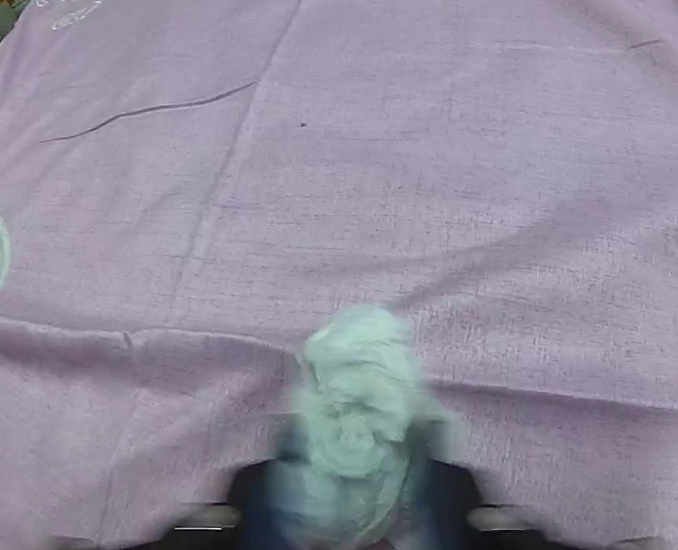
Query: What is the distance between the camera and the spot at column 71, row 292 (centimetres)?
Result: Approx. 17.6 centimetres.
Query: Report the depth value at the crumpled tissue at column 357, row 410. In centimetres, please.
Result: Approx. 11.0 centimetres.
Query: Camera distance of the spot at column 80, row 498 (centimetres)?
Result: Approx. 13.2 centimetres.
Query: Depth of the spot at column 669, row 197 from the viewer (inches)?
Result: Approx. 5.4 inches.
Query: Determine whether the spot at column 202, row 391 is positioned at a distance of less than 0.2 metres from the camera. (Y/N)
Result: Y.
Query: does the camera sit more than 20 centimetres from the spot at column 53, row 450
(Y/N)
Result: N.
